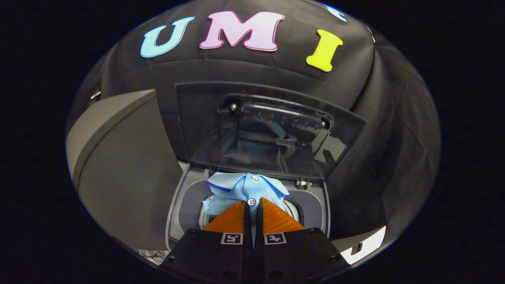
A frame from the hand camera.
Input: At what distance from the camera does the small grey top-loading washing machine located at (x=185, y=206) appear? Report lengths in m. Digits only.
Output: 0.23
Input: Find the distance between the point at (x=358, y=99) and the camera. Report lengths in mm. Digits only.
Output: 517
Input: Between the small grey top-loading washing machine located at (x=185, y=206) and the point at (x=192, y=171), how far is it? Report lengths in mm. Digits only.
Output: 105
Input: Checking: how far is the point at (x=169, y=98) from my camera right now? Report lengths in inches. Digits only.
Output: 21
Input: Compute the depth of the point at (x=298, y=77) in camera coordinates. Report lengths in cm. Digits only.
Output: 50
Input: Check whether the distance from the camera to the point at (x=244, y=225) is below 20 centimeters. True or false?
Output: true
